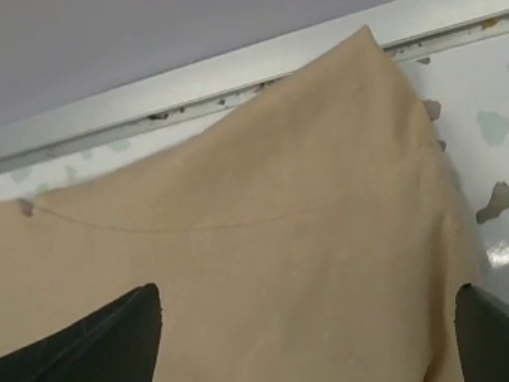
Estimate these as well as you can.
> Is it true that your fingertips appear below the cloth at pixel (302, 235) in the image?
Yes.
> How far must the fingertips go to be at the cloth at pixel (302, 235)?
0.125 m.
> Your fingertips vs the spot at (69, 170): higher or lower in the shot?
Lower.
